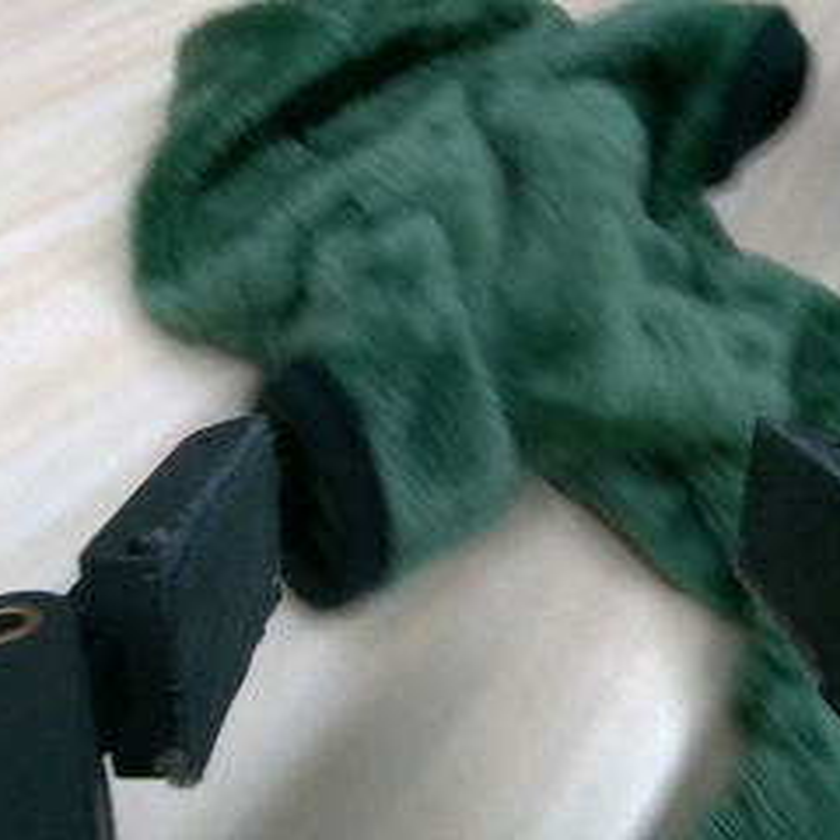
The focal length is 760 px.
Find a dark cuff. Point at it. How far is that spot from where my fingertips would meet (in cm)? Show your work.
Where the fingertips would meet: pixel (513, 463), depth ≈ 11.2 cm
Dark cuff: pixel (334, 509), depth ≈ 14.3 cm
Ahead = object depth − fingertip depth = 14.3 − 11.2 = 3.1 cm
Right of the fingertips ≈ -3.1 cm
Down from the fingertips ≈ 1.0 cm
Total distance = √(ahead² + right² + down²) = √(3.1² + (-3.1)² + 1.0²) = 4.5 cm
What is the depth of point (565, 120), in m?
0.173
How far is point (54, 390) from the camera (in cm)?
17.4
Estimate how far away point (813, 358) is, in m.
0.186
